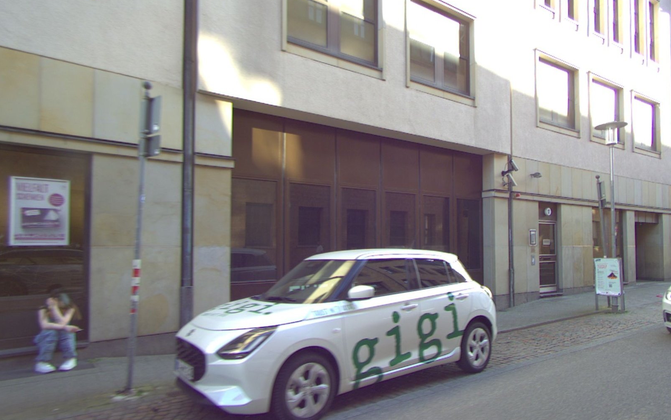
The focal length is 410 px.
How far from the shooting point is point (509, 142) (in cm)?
1157

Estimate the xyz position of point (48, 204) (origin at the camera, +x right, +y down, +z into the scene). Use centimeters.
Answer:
(-390, -7, 578)

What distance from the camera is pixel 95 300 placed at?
5877mm

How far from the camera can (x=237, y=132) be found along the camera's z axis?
301 inches

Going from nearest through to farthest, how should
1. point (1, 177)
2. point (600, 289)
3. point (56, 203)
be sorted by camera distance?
point (1, 177) → point (56, 203) → point (600, 289)

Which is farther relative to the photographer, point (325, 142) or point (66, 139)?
point (325, 142)

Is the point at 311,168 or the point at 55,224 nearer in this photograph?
the point at 55,224

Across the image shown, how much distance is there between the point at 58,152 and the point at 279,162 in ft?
11.7

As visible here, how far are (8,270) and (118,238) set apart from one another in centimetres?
130

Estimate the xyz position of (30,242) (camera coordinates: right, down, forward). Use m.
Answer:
(-4.04, 0.42, 5.63)

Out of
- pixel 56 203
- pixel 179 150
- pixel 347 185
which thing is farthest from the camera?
pixel 347 185

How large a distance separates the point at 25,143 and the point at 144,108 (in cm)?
213

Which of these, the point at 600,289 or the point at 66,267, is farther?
the point at 600,289

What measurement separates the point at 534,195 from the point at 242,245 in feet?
32.8

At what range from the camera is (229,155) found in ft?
23.5

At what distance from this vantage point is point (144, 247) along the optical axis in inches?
249

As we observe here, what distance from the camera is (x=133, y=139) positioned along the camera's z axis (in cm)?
507

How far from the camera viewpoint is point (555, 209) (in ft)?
41.6

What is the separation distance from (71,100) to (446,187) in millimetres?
8158

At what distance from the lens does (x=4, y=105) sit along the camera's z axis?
543 cm

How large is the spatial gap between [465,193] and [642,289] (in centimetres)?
712

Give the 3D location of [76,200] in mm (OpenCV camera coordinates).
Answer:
(-3612, -116, 5921)

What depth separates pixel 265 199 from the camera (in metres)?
14.4
